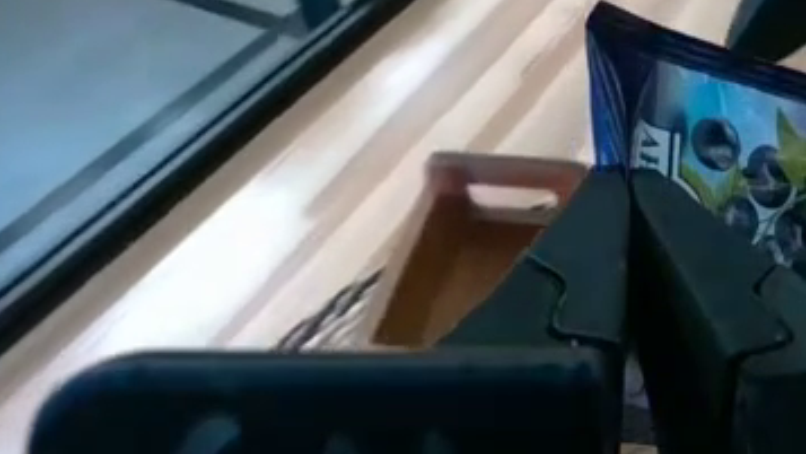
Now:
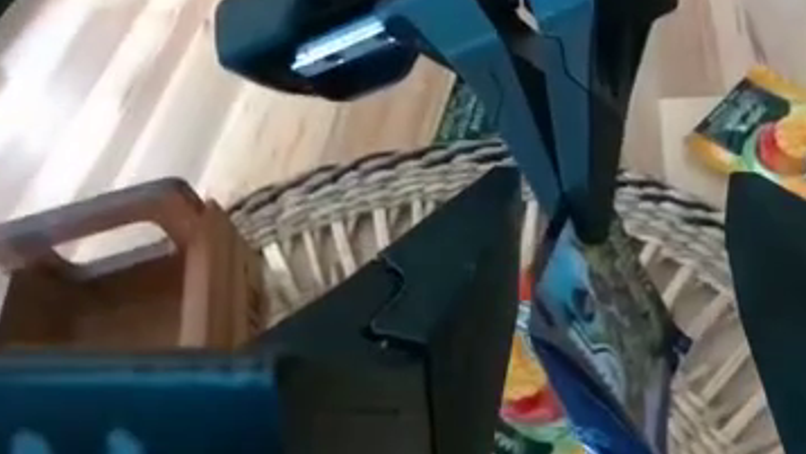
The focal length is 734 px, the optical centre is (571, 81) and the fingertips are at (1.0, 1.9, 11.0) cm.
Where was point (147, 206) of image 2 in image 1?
[554, 181]
